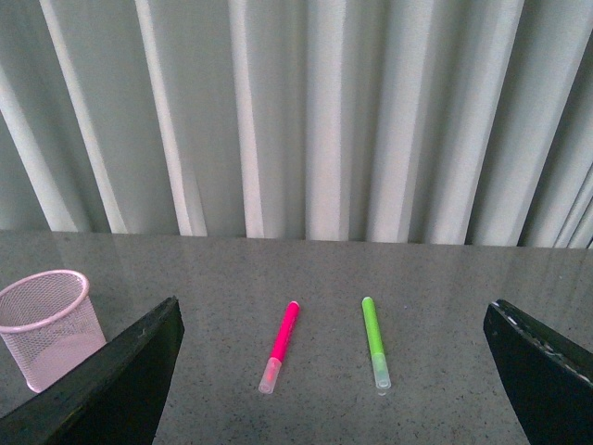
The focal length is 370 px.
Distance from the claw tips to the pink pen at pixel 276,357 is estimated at 33.5 cm.
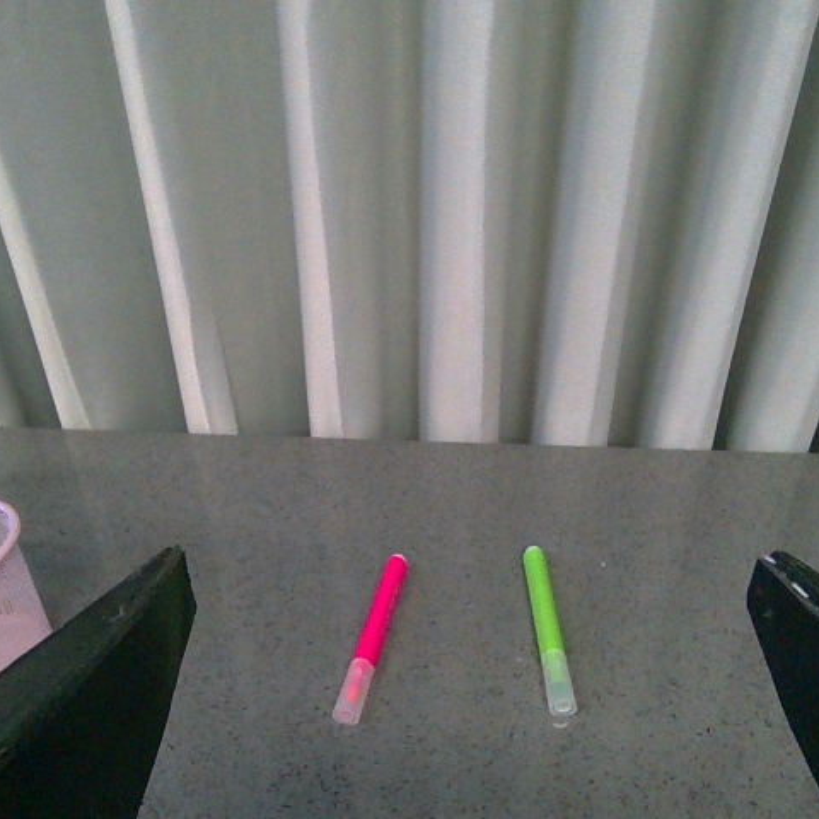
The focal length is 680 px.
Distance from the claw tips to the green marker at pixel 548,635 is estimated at 35.3 cm.
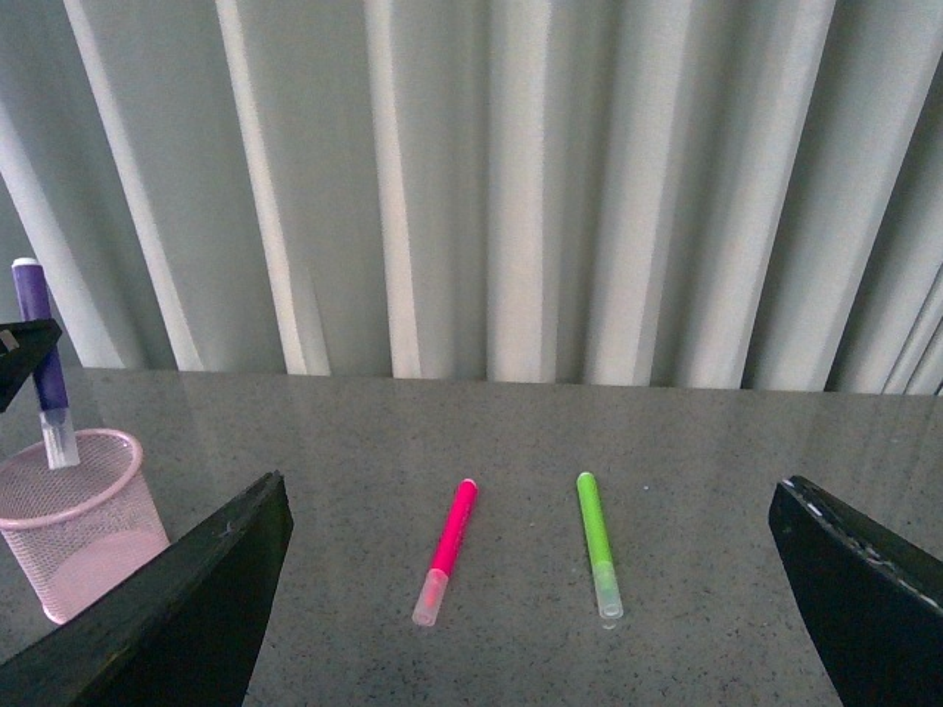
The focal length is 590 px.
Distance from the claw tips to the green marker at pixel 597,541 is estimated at 35.9 cm.
